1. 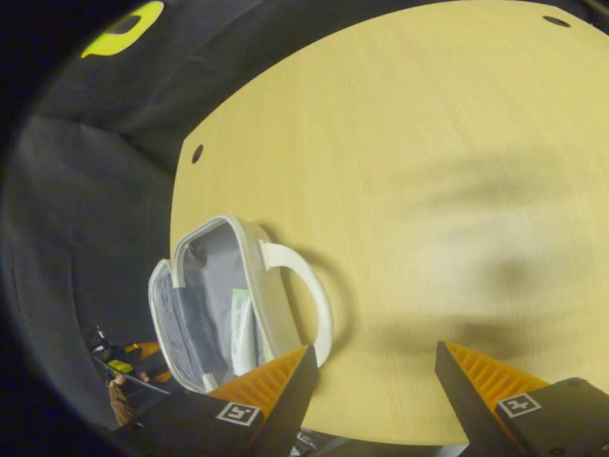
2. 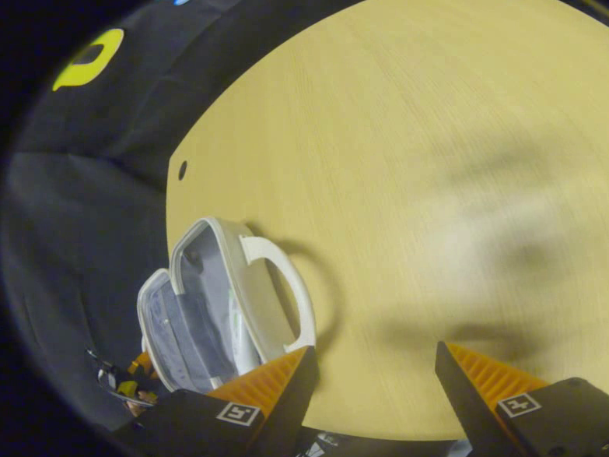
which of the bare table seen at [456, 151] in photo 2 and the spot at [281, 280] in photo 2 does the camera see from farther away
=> The spot at [281, 280] in photo 2 is the farther one.
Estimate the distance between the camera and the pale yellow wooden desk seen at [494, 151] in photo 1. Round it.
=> It's roughly 0.17 m from the lens.
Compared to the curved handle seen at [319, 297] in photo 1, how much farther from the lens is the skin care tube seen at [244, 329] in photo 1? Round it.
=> Roughly 0.11 m farther from the camera.
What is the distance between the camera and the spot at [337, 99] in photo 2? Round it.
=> The camera is 0.26 m from the spot at [337, 99] in photo 2.
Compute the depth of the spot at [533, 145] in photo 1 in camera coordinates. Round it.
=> Somewhere near 0.14 m.
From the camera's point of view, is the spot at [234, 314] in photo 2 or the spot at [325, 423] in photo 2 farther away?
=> Farther: the spot at [234, 314] in photo 2
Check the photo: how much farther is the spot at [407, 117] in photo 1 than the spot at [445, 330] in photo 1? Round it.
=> I'd say 0.05 m.
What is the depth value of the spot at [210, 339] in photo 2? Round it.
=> The spot at [210, 339] in photo 2 sits about 0.39 m away.
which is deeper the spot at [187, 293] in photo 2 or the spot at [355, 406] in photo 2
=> The spot at [187, 293] in photo 2 is further.
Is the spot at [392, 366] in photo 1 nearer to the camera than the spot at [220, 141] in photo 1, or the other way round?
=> Should be the spot at [392, 366] in photo 1.
